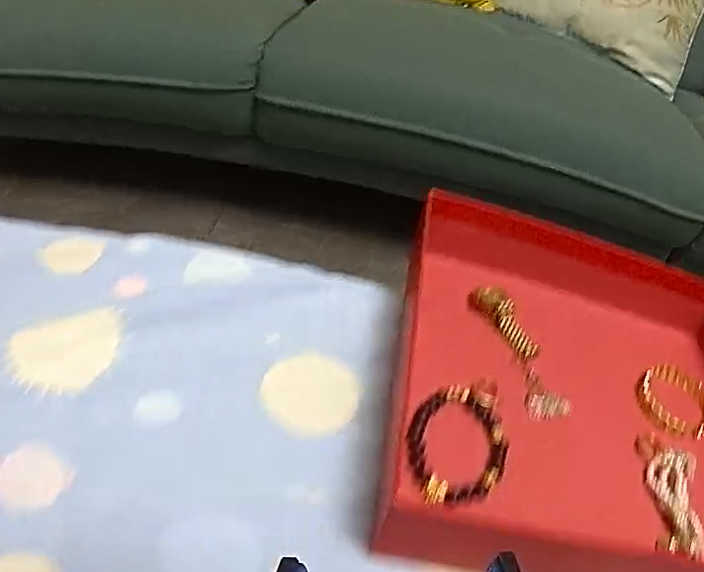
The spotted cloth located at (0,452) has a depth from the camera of 0.249 metres.
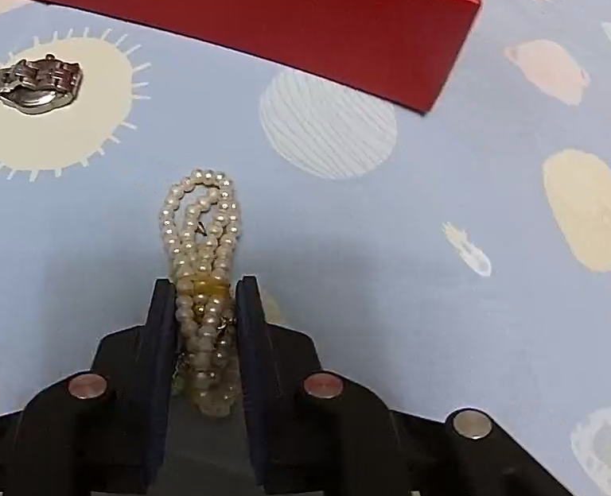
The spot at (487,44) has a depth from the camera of 0.180 metres.
